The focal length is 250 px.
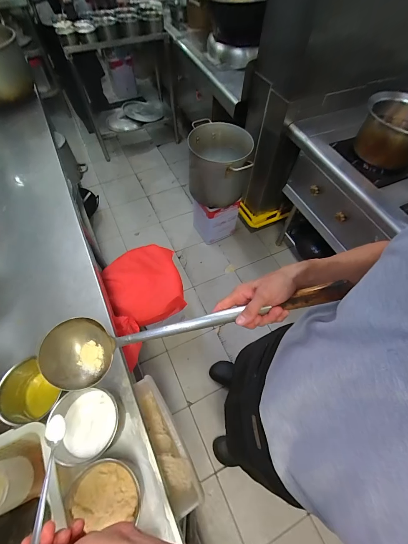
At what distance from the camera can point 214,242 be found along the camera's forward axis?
181.0 centimetres

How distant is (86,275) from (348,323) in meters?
0.61

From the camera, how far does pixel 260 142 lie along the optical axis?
4.734 ft

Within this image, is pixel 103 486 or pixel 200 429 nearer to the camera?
pixel 103 486

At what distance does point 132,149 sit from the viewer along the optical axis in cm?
218.4

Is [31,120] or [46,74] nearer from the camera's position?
[31,120]

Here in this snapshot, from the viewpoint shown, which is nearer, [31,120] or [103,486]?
[103,486]

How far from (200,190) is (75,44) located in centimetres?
129.3

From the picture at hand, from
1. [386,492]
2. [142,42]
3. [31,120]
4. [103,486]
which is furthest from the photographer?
[142,42]

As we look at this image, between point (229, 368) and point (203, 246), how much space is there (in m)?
0.84

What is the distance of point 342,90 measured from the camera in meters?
1.19

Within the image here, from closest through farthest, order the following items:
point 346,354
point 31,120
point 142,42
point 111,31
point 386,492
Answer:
1. point 386,492
2. point 346,354
3. point 31,120
4. point 111,31
5. point 142,42

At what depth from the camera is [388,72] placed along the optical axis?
1.24 meters

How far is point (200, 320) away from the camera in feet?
1.37

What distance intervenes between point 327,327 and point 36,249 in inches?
31.10

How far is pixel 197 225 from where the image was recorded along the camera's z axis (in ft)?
5.42

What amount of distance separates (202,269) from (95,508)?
52.78 inches

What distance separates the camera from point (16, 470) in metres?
0.39

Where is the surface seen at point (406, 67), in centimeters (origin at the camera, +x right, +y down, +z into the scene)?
(101.2, -102.3, 124.3)

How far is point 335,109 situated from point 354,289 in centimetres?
129.9

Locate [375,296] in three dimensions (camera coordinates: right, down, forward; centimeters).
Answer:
(18.7, 2.7, 27.2)

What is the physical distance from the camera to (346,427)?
25.0 cm

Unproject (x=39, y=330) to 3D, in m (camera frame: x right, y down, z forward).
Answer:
(-0.423, 0.151, 0.642)
